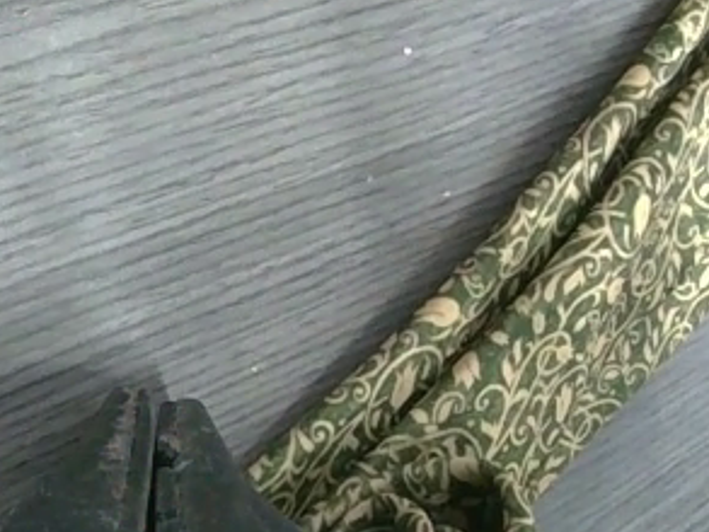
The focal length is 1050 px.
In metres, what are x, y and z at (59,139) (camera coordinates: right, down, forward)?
(-0.039, -0.017, 0.133)

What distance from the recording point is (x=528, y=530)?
18.4 centimetres

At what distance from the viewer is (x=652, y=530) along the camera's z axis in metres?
0.240

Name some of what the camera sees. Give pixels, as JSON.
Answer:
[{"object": "tie", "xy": [693, 163]}]

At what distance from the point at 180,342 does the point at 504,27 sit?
0.258 feet

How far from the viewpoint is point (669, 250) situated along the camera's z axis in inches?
8.06

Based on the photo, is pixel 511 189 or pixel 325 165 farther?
pixel 511 189

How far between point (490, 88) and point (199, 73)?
5.8 cm

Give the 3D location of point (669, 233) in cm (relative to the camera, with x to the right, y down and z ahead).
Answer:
(5.6, -0.6, 20.3)

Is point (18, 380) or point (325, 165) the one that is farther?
point (325, 165)

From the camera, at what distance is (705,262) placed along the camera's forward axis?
0.217 metres

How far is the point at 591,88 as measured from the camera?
0.662 feet

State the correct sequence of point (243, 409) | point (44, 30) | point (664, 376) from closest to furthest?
point (44, 30) < point (243, 409) < point (664, 376)

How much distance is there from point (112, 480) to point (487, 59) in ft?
0.353

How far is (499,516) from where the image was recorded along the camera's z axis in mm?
181

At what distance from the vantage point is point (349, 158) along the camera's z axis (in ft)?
0.546

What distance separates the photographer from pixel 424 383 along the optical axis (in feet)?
0.565

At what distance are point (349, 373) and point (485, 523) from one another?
0.035 m
